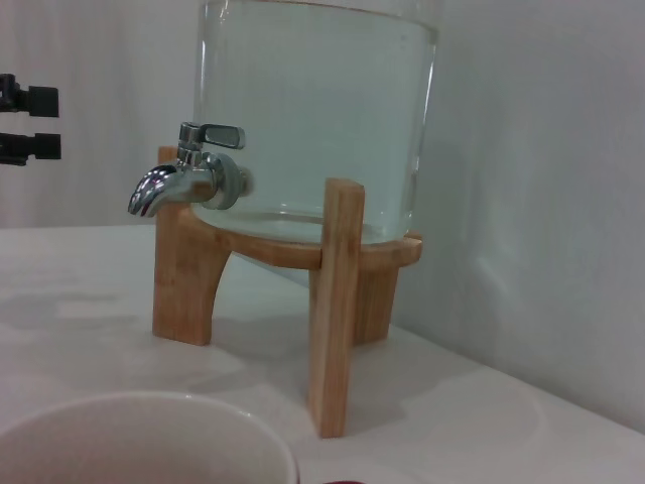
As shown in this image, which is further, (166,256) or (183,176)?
(166,256)

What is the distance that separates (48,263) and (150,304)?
15.5cm

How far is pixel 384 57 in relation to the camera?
1.128ft

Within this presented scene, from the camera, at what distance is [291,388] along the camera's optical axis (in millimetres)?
406

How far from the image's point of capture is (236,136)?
0.995ft

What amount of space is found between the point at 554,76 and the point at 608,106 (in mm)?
45

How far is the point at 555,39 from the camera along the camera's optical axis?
42.4 cm

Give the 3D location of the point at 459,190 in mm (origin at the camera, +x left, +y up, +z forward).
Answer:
(-105, 44, 494)

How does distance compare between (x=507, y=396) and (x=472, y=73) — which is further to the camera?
(x=472, y=73)

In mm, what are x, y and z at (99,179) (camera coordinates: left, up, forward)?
(378, 106, 1009)

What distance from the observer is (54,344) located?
1.420 feet

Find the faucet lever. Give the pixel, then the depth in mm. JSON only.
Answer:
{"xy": [213, 132], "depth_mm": 319}

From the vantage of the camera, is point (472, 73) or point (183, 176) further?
point (472, 73)

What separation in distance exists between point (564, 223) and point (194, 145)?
26.1 cm

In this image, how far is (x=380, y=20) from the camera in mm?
338

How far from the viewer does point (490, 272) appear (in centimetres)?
48.0

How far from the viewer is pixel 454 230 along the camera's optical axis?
1.648 ft

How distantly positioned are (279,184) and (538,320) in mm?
226
